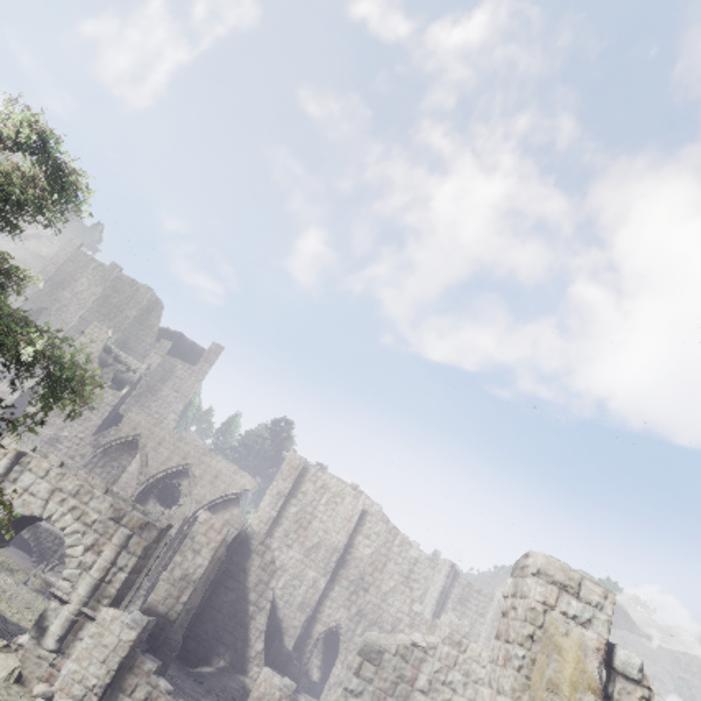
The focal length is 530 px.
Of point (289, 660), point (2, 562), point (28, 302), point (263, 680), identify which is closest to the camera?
point (263, 680)

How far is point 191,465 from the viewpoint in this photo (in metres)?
37.6

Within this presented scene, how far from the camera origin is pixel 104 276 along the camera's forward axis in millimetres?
57605

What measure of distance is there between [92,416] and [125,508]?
3187cm

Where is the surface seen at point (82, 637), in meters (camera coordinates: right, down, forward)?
(-7.85, 8.35, 16.63)

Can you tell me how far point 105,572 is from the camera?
17.1m

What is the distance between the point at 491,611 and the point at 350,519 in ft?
54.0

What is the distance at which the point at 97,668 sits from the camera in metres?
16.1

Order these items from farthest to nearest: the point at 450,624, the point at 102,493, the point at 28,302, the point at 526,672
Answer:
the point at 28,302, the point at 450,624, the point at 102,493, the point at 526,672

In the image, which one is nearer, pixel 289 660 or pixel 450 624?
pixel 289 660

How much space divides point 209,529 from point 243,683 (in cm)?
755

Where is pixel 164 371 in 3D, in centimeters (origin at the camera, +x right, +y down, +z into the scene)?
(-2020, 212, 5837)

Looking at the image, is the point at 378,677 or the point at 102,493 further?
the point at 102,493

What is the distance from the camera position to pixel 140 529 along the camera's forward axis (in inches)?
701

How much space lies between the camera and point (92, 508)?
1781 cm

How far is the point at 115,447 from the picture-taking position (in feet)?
122

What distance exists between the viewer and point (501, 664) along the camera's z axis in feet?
30.6

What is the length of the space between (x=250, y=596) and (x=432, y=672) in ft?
39.7

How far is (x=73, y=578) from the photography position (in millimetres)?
17011

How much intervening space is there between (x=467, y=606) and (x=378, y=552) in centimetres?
1299

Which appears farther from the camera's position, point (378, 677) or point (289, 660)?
point (289, 660)

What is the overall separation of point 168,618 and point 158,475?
1747 centimetres

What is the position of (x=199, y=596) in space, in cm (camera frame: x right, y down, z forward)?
(-582, 940, 2159)
